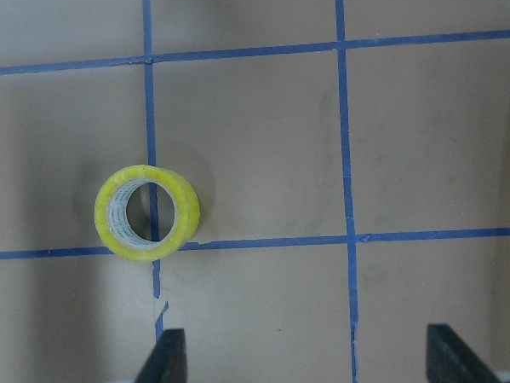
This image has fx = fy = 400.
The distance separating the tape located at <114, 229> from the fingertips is 35.0 centimetres.
